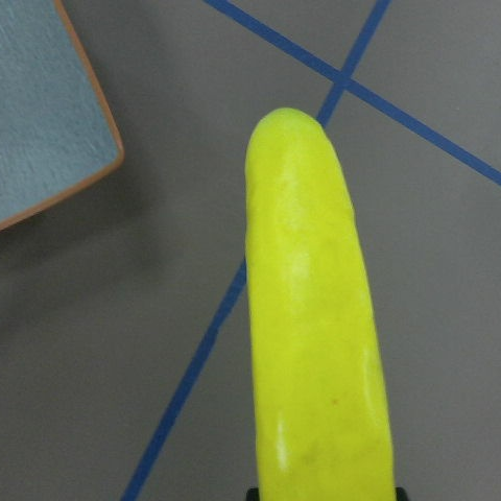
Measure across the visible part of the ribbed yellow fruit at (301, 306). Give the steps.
Physical size ≈ 3.7 cm
Opposite edges: (250, 310), (371, 302)
Size in the image = √((371 − 250)² + (310 − 302)²) = 121 px
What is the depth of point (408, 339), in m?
0.40
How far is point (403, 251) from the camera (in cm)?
40.0
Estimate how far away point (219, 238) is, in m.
0.37
